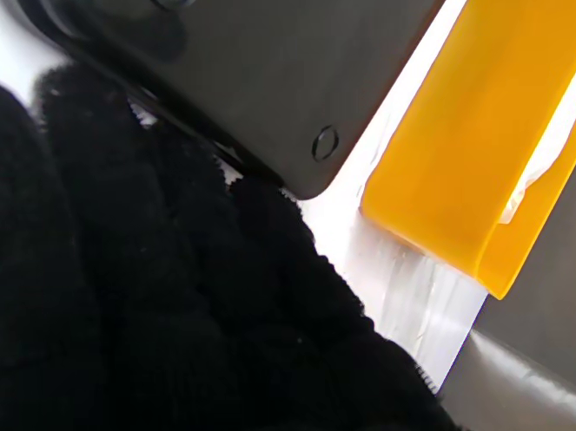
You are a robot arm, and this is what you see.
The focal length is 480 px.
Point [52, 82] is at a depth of 10.5 cm.
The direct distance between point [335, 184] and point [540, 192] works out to 14.3 cm.
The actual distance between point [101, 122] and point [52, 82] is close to 1.7 cm.
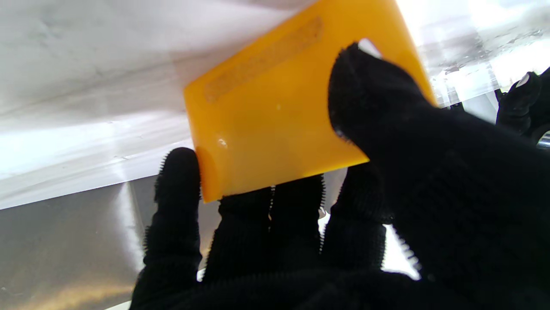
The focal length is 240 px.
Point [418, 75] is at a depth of 7.4 cm.
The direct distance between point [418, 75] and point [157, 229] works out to 10.7 cm.
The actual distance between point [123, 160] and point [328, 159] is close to 23.2 cm.
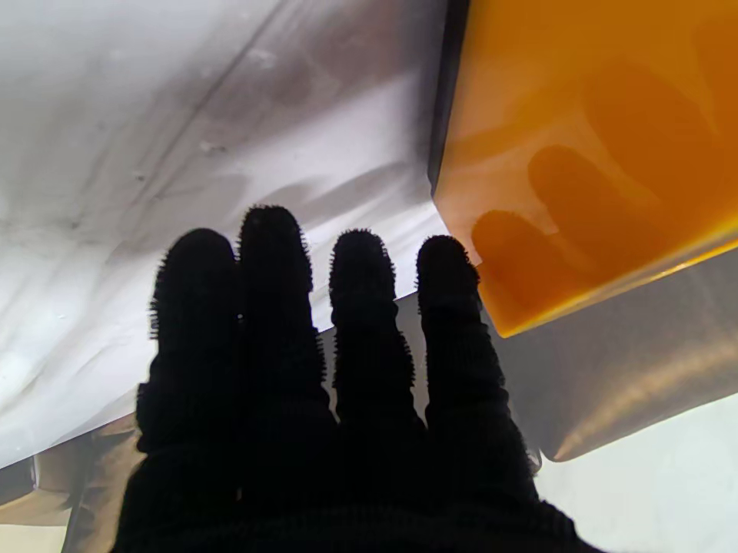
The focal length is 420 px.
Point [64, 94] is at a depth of 8.5 cm.
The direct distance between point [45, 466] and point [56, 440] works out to 4.9 cm.
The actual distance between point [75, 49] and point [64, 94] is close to 1.1 cm.
